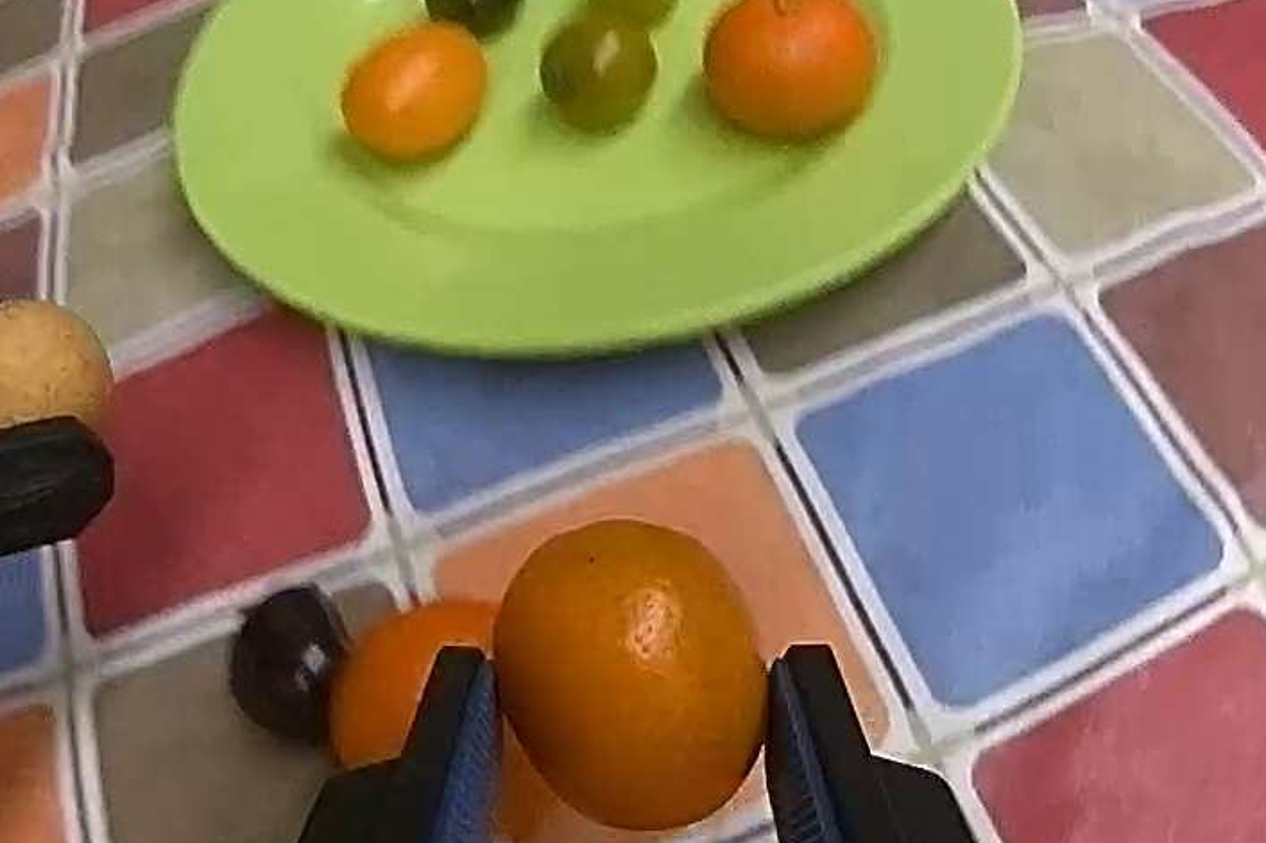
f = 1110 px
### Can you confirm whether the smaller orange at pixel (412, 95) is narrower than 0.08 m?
yes

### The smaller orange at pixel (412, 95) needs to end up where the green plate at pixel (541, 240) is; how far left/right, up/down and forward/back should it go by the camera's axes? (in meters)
0.031 m to the right, 0.035 m down, 0.007 m back

